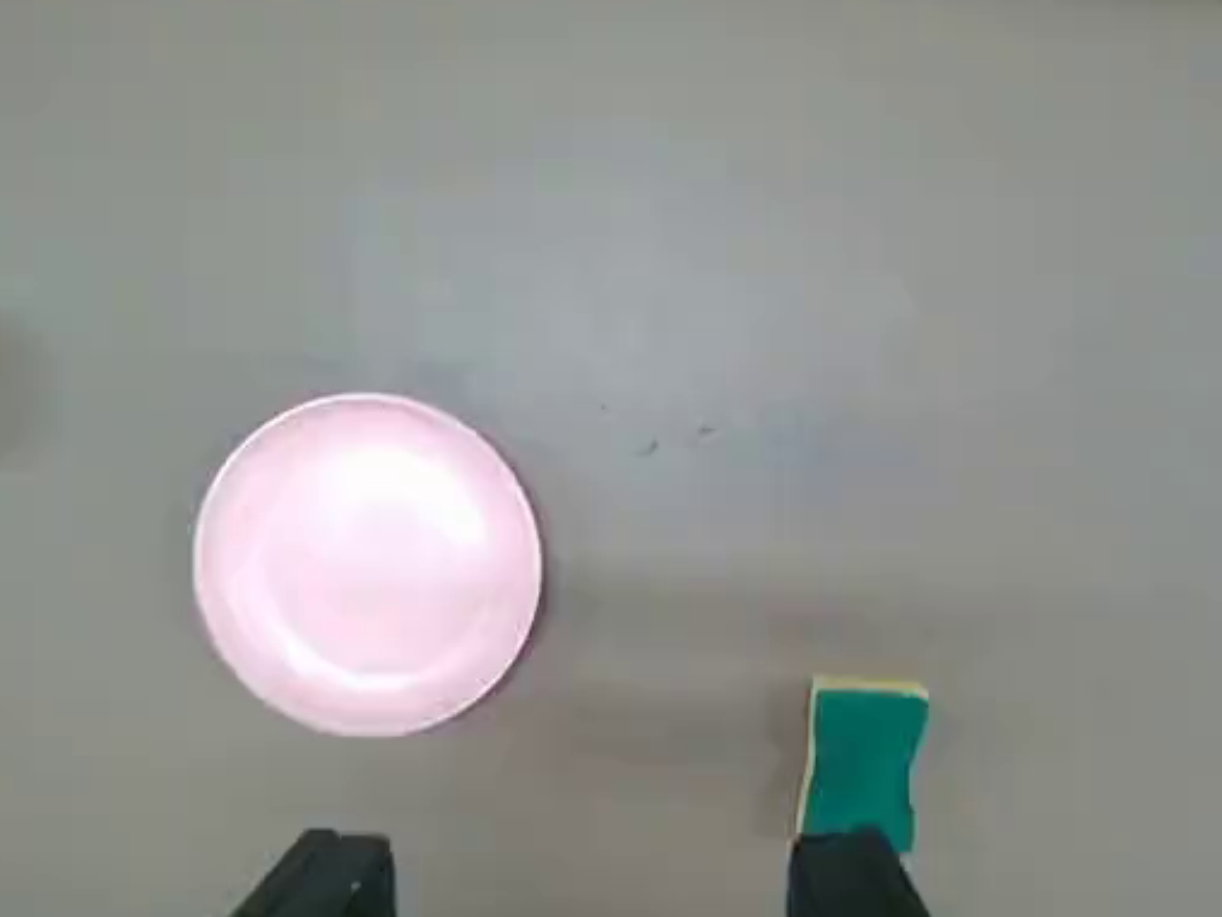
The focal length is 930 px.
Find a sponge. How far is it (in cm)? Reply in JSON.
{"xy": [859, 761], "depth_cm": 55.5}
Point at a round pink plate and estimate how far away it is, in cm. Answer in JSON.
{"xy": [369, 566], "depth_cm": 55.5}
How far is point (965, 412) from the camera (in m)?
0.55
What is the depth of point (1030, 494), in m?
0.56
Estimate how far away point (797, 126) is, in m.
0.53
